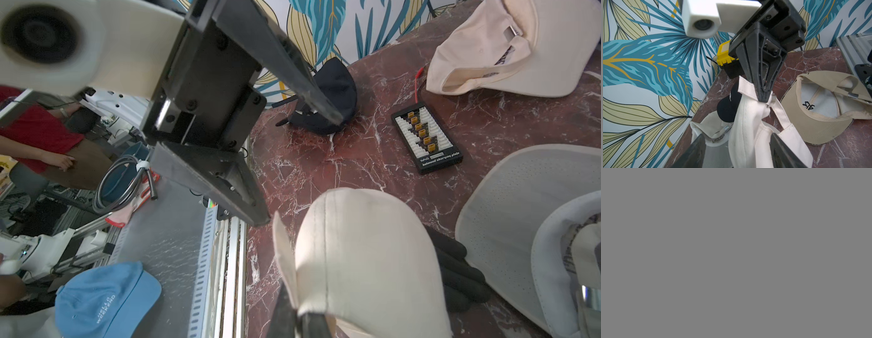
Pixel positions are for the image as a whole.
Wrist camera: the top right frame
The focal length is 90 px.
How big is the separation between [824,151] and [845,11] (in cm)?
58.0

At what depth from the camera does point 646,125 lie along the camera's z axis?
0.404m

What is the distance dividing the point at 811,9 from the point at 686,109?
833mm

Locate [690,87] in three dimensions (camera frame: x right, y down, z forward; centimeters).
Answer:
(-29.2, 1.8, 58.0)

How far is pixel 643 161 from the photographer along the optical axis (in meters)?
0.393

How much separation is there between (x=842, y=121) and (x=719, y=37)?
798mm

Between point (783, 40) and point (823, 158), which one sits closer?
point (783, 40)

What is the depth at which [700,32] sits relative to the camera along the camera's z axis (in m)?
0.106

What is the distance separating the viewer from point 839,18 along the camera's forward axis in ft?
1.503

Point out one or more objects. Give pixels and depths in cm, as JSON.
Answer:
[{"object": "strap", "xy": [748, 88], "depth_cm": 11.0}, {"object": "buckle", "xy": [772, 100], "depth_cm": 13.5}]

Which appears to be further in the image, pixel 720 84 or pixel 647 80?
pixel 720 84

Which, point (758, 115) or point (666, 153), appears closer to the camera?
point (758, 115)

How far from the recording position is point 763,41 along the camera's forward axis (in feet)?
0.374

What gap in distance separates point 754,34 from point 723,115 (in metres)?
0.387

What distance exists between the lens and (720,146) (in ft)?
1.188

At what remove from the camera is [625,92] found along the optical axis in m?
0.358

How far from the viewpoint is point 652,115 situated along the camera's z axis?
42.2cm

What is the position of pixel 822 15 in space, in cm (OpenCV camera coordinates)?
(42.2, -31.6, 46.7)
